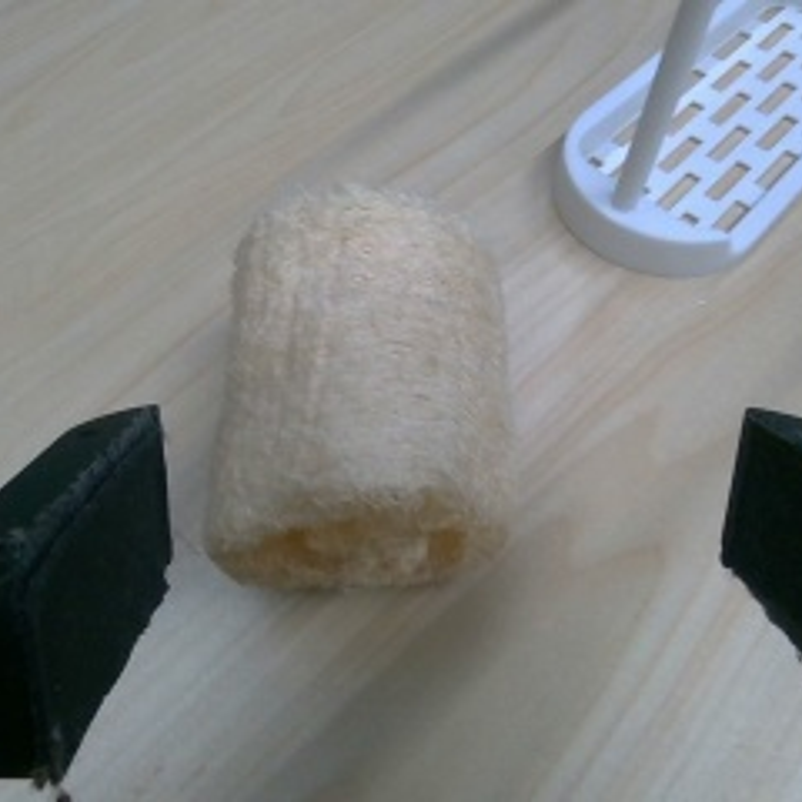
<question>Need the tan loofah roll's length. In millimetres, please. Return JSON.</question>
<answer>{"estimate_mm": 85}</answer>
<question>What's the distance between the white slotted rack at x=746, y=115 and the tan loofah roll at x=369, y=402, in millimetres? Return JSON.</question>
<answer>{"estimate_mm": 203}</answer>
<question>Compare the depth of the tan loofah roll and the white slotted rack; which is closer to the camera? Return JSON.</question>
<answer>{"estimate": "tan loofah roll"}</answer>
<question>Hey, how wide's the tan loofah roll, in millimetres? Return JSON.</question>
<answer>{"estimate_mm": 57}</answer>
